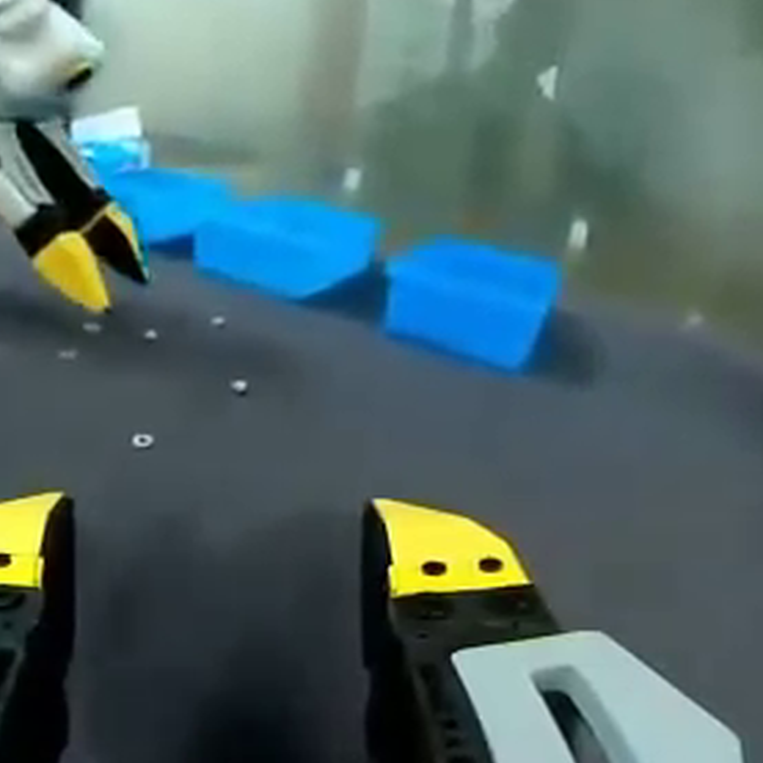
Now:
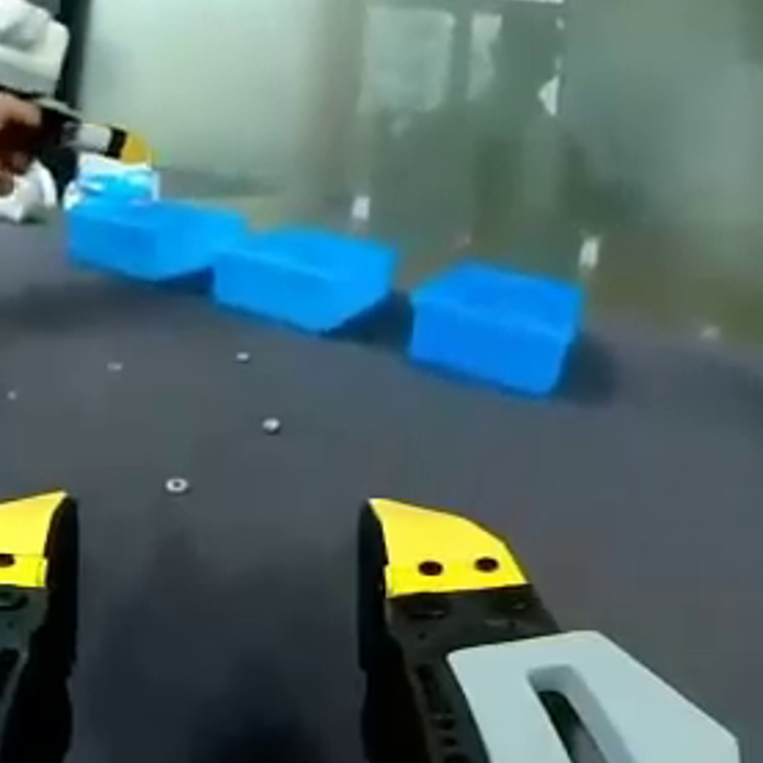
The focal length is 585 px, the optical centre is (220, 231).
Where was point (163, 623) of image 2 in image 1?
[132, 583]
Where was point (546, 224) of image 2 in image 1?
[539, 203]
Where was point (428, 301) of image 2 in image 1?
[405, 273]
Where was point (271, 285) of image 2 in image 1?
[257, 255]
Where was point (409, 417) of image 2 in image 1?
[386, 390]
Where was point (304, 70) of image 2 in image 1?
[299, 42]
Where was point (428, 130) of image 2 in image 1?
[421, 106]
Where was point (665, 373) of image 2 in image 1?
[647, 358]
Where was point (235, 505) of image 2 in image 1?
[208, 470]
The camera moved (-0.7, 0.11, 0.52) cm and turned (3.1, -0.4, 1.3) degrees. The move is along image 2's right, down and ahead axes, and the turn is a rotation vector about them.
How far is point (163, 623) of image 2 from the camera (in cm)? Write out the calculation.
In image 1: (132, 583)
Lens distortion: too large to triangulate
Depth ≈ 15.0 cm
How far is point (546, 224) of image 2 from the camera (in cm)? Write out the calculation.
In image 1: (539, 203)
Lens distortion: too large to triangulate
Depth ≈ 60.0 cm
